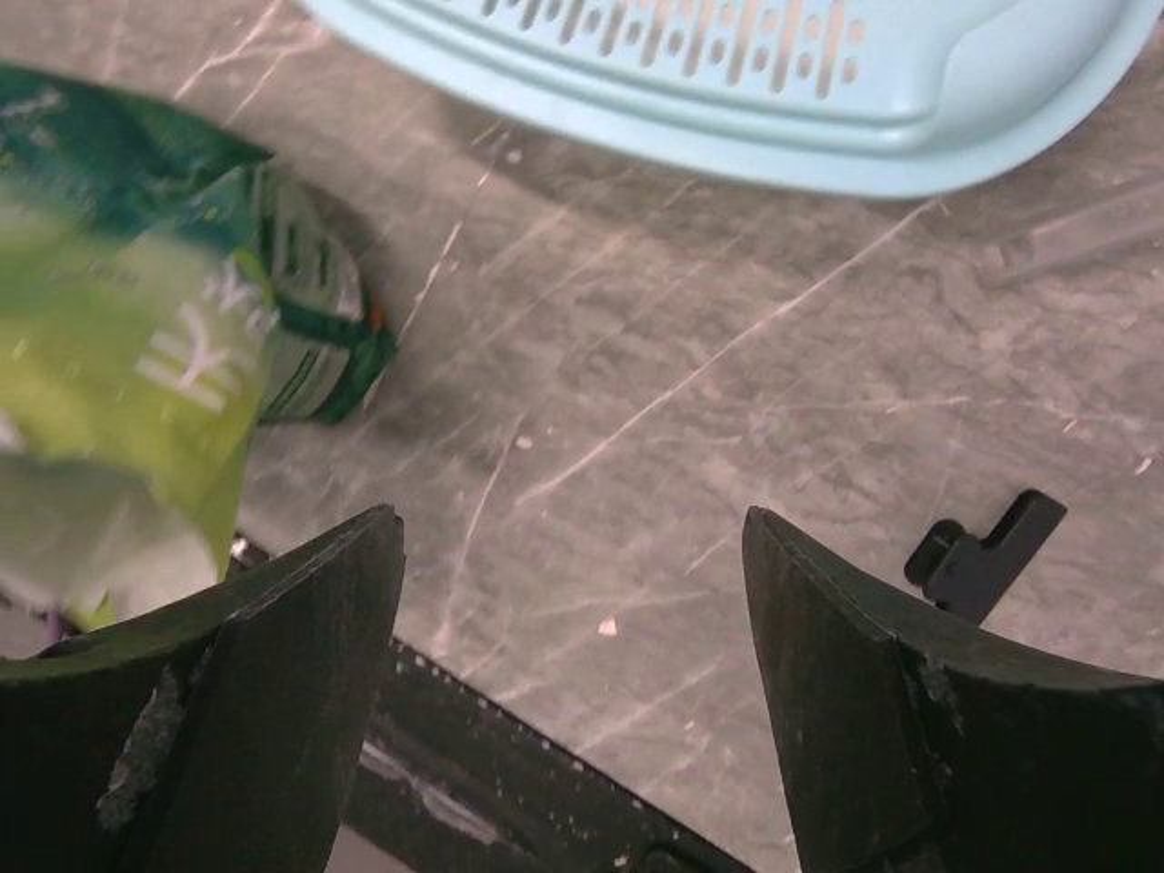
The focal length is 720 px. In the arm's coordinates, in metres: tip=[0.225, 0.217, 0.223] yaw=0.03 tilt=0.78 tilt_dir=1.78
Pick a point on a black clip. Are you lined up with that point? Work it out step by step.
Black clip: pixel (964, 573)
Where the gripper would land if lowered straight down: (666, 423)
Offset right in the image ≈ 0.140 m
Offset up in the image ≈ -0.065 m
Image right, in the arm's axes = (cos(yaw), sin(yaw)) = (cos(0.03), sin(0.03)) = (1.000, 0.030)
Image up, in the arm's axes = (-sin(yaw), cos(yaw)) = (-0.030, 1.000)
Move = offset right × image right + offset up × image up = 0.140 × (1.000, 0.030) + (-0.065) × (-0.030, 1.000) = (0.142, -0.061) m
Target = tip + move = (0.225, 0.217) + (0.142, -0.061) = (0.367, 0.156) m
Length of the move = √(0.142² + (-0.061)²) = 0.155 m
Lined up (within 0.02 m)? 0.155 ≥ 0.02, so no
